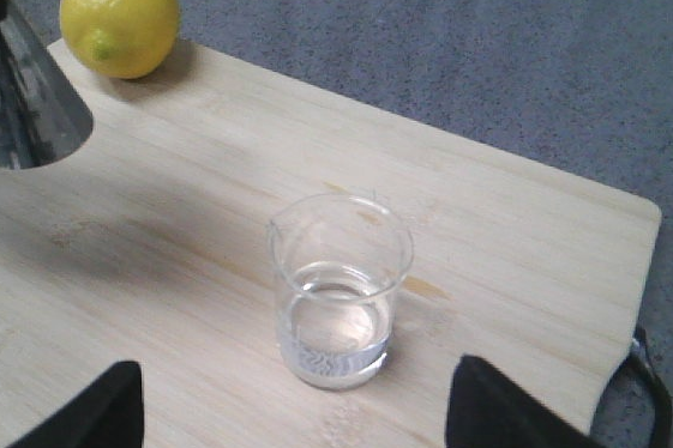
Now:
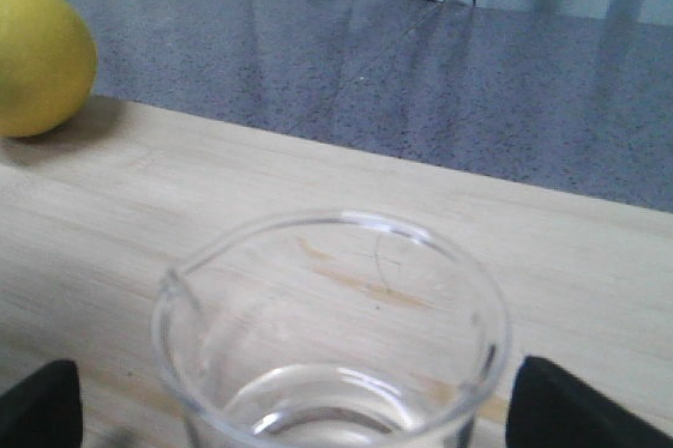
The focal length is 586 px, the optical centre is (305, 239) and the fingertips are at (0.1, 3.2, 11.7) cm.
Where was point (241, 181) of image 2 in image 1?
[285, 127]
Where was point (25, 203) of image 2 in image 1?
[140, 134]
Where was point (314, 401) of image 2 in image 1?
[329, 279]
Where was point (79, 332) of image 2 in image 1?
[192, 229]
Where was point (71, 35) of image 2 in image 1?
[166, 7]
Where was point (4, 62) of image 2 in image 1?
[125, 33]
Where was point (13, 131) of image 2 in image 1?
[124, 75]
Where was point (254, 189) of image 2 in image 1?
[295, 135]
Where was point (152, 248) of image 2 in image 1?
[229, 176]
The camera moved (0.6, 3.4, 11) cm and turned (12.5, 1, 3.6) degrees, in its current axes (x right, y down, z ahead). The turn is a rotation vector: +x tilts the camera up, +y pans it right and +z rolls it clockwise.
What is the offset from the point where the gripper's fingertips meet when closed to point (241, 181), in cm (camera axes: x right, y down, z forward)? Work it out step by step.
In image 1: (285, 127)
Lens distortion: small
Without the rotation = (285, 127) rotated by (-12.5, -1, -3.6) degrees = (272, 258)
Parallax in y = 258 - 181 = 77 px
Pixels from centre = 258 - 239 = 19 px
Depth = (focal length · move down - pixels from centre · move ahead) / parallax = (586 · 3.4 - 19 · 11) / 77 = (1992.4 - 209) / 77 = 1783.4 / 77 = 23.2 cm
Right of the camera = (x - centre x) · depth / focal length = (241 - 305) · 23.2 / 586 = -2.5 cm
Down from the camera = (y - centre y) · depth / focal length = (181 - 239) · 23.2 / 586 = -2.3 cm
Offset = (right, down, depth) - fingertips = (-2.5, -2.3, 23.2) - (0.1, 3.2, 11.7) = (-2.6, -5.5, 11.5) cm
Between the fingers? no
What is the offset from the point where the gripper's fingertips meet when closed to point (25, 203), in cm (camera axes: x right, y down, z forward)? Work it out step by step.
In image 1: (140, 134)
Lens distortion: small
Without the rotation = (140, 134) rotated by (-12.5, -1, -3.6) degrees = (129, 273)
Parallax in x = 129 - 25 = 104 px
Pixels from centre = 129 - 305 = -176 px
Depth = (focal length · move right - pixels from centre · move ahead) / parallax = (586 · 0.6 - (-176) · 11) / 104 = (351.6 - (-1936)) / 104 = 2287.6 / 104 = 22.0 cm
Right of the camera = (x - centre x) · depth / focal length = (25 - 305) · 22.0 / 586 = -10.5 cm
Down from the camera = (y - centre y) · depth / focal length = (203 - 239) · 22.0 / 586 = -1.4 cm
Offset = (right, down, depth) - fingertips = (-10.5, -1.4, 22.0) - (0.1, 3.2, 11.7) = (-10.6, -4.6, 10.3) cm
Between the fingers? no
